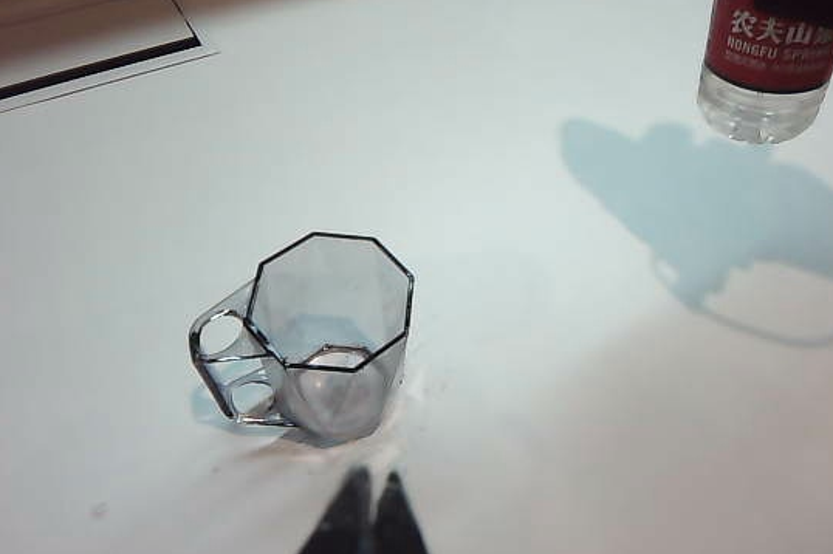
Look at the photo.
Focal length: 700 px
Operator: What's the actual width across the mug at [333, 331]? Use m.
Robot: 0.098
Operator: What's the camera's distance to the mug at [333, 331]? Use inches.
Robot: 16.6
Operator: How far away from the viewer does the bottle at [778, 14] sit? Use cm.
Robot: 32.4
